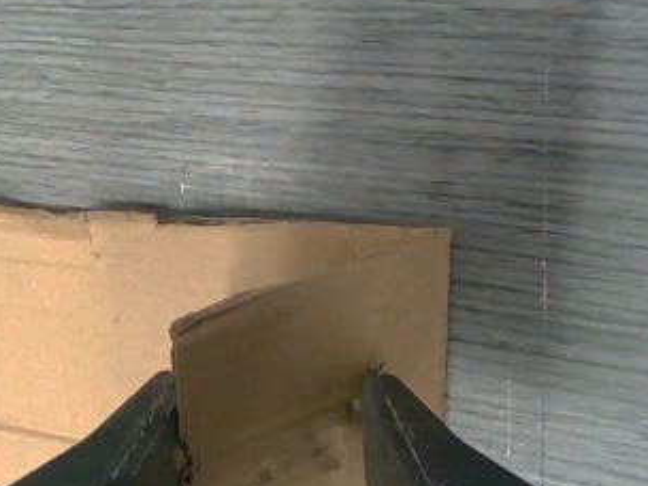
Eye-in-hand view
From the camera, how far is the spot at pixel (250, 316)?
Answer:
Around 5.1 in
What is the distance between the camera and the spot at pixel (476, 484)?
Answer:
Around 3.6 in
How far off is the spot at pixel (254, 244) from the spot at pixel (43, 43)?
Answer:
Around 2.4 in
